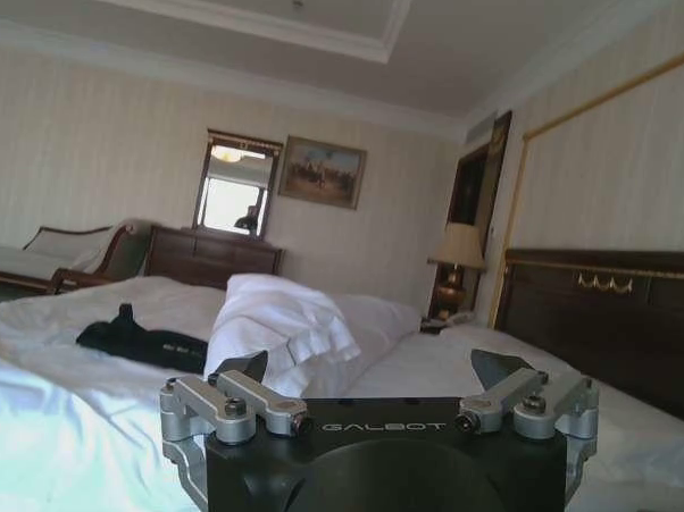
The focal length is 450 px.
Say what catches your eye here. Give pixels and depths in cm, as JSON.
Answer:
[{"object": "clothes", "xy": [141, 342], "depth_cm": 120.6}]

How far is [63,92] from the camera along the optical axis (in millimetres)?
4244

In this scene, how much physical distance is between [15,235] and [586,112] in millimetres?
4811

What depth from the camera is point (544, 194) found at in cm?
259.6

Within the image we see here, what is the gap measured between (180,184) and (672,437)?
4187 mm

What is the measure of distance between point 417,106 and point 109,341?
12.566 feet

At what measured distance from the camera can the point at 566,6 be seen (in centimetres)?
240.3

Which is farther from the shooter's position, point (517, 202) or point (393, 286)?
point (393, 286)

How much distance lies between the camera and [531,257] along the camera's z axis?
2.500 m

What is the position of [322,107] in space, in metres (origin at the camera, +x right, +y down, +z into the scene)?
(-0.195, -1.464, 4.408)

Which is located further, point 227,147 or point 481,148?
point 227,147

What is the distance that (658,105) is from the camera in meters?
1.799

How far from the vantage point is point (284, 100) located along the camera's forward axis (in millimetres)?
4383

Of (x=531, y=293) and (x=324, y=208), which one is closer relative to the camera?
(x=531, y=293)

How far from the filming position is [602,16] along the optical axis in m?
2.328

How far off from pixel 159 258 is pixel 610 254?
340.5 cm

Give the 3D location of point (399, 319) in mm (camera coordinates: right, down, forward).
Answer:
(260, 288, 2029)

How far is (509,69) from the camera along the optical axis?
3250mm
